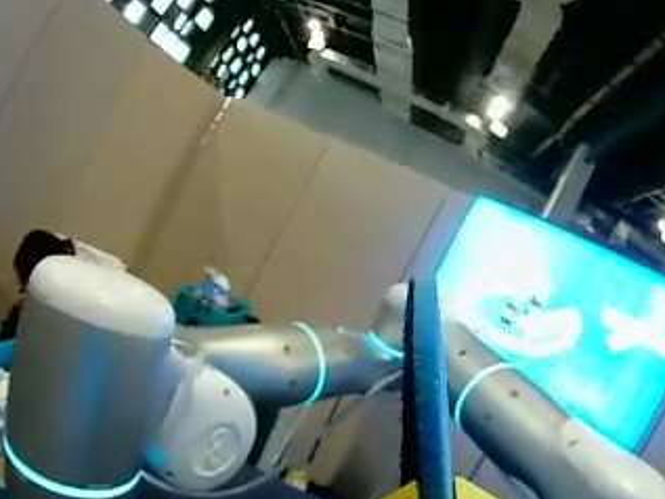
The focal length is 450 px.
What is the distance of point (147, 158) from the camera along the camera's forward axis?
265.0cm

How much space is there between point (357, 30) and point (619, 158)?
509.8 centimetres

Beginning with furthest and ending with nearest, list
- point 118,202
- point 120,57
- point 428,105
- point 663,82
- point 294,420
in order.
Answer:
point 428,105, point 663,82, point 118,202, point 120,57, point 294,420

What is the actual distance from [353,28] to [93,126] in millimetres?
6341

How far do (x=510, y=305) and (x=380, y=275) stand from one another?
0.850m

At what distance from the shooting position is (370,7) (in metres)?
6.576

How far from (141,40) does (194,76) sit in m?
0.517

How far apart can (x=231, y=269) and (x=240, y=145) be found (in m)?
0.784

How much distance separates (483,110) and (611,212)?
10.611ft

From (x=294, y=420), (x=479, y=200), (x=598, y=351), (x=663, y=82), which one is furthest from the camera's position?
(x=663, y=82)

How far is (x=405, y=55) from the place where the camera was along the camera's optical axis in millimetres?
7311

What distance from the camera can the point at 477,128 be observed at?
26.229 feet

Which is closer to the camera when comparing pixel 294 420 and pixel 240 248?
pixel 294 420

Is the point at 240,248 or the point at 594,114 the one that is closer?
the point at 240,248

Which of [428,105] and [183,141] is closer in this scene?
[183,141]

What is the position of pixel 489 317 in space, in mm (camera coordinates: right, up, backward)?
(616, -266, -1654)

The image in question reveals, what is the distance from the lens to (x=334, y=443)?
88.71 inches

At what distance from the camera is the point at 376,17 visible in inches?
263.15

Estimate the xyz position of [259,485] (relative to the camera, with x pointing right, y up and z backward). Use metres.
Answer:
(-0.205, -0.554, -0.962)

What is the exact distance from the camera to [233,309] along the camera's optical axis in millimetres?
2083

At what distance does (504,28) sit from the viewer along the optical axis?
5401 mm

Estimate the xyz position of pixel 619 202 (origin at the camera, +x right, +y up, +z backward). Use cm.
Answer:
(523.1, 104.3, -697.7)

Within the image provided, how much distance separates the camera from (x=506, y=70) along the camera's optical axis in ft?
20.061
